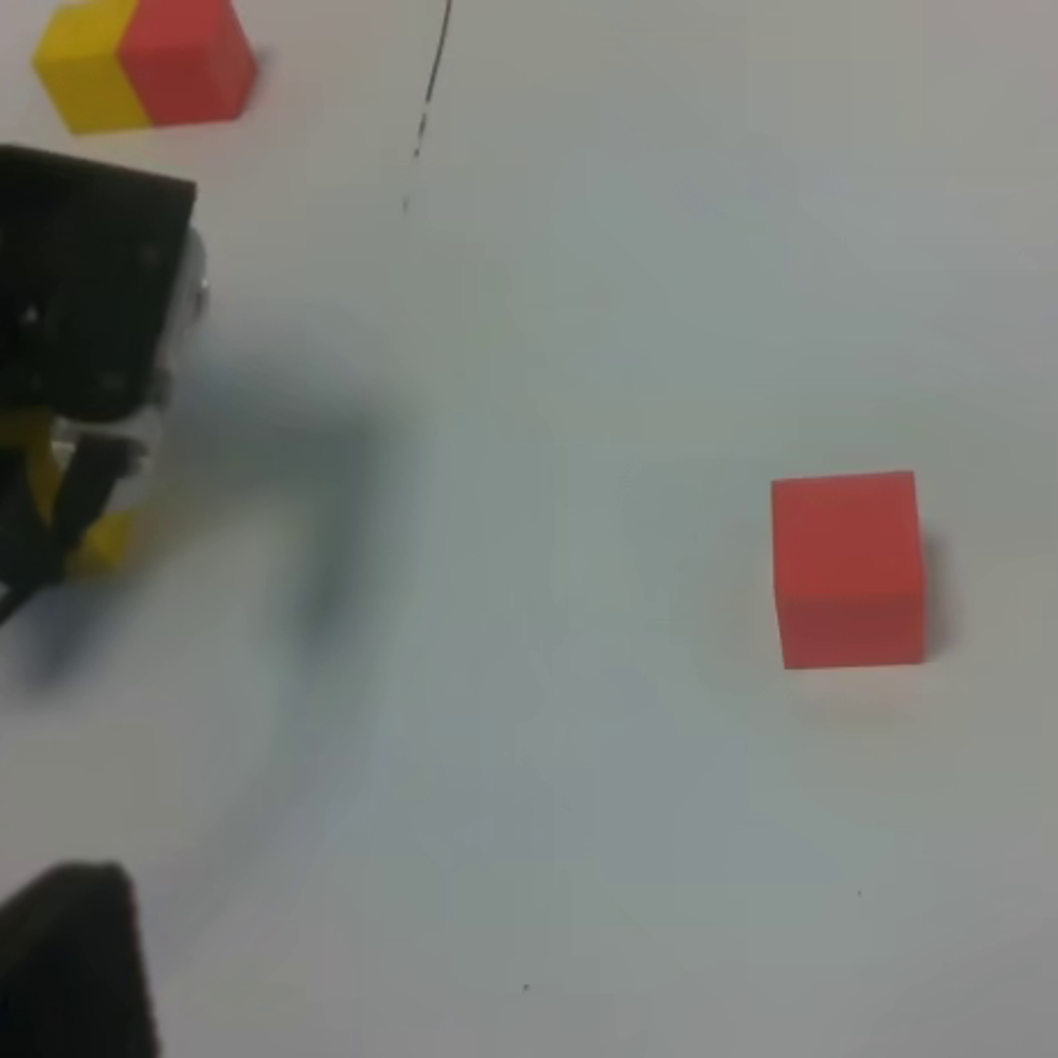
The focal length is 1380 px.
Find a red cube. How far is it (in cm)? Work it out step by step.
Pixel: (847, 566)
Opposite edges: (846, 476), (854, 664)
Span in the image = sqrt((854 - 846)^2 + (664 - 476)^2) = 188 px
Actual span ≈ 4.9 cm
Depth = focal length * actual span / span in the image = 1380 * 4.9 / 188 = 36.0 cm
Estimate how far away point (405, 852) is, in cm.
34.5
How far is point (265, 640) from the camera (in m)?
0.391
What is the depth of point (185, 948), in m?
0.335
